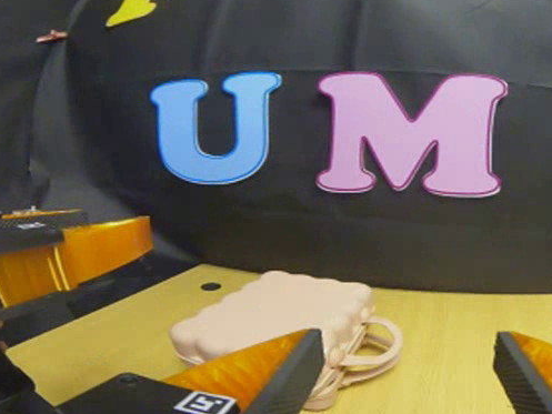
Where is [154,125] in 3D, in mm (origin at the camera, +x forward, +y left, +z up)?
(789, 334, 228)

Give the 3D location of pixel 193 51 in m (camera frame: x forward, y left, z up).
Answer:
(0.722, 0.250, 0.423)

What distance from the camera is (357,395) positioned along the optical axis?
0.403 meters

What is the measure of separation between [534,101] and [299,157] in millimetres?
477

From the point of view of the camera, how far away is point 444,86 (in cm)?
51.1

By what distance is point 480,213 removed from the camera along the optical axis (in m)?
0.561

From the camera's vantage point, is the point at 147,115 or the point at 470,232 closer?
the point at 470,232

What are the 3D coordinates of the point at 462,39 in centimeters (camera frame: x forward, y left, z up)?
(47.1, -30.2, 36.2)

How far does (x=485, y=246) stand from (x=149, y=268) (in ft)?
2.967

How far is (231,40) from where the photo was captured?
671 millimetres

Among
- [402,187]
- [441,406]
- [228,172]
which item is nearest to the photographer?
[441,406]

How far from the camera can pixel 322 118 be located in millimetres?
632

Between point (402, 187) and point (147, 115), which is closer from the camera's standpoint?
point (402, 187)

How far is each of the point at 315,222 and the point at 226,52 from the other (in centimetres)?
49.0

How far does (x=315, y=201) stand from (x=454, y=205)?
0.925 feet

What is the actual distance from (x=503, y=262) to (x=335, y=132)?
0.463m

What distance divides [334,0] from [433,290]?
74.7cm

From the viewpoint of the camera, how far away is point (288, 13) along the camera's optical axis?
0.601 m

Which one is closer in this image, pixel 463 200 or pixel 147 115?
pixel 463 200

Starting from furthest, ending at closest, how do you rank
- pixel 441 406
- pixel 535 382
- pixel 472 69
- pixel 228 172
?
1. pixel 228 172
2. pixel 472 69
3. pixel 441 406
4. pixel 535 382

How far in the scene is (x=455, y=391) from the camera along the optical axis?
366mm

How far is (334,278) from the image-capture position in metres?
0.756

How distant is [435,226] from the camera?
60.9 cm
